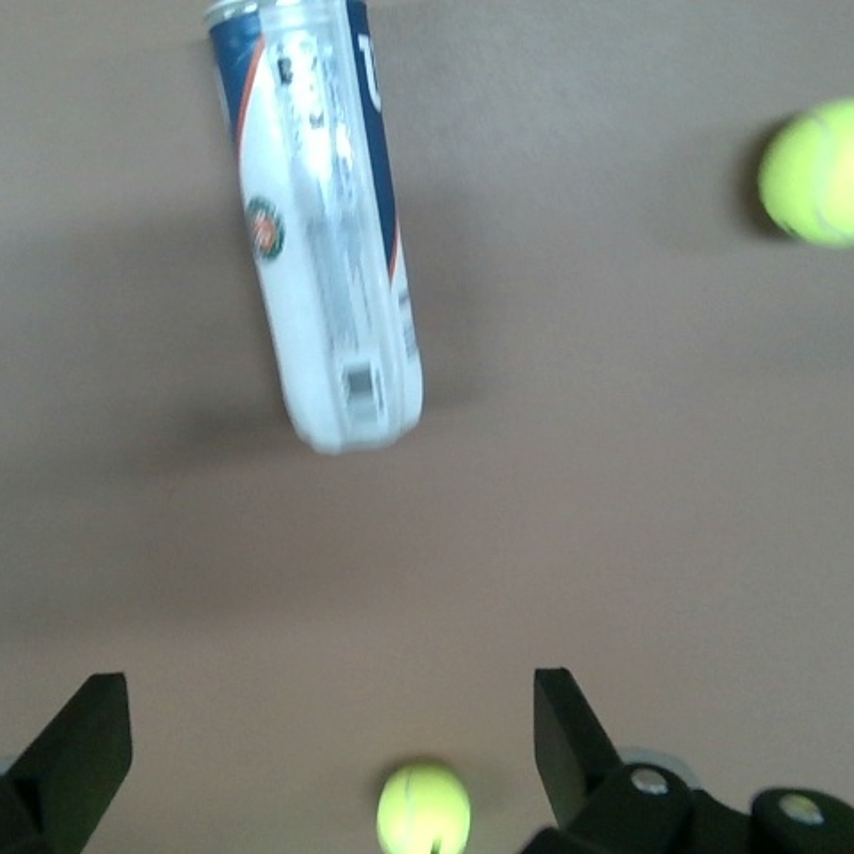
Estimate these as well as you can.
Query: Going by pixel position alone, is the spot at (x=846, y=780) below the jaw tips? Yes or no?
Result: Yes.
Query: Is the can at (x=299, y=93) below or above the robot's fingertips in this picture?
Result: Above.
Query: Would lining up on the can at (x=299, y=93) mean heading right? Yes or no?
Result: No.
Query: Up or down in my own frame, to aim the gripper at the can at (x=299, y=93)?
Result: Up.
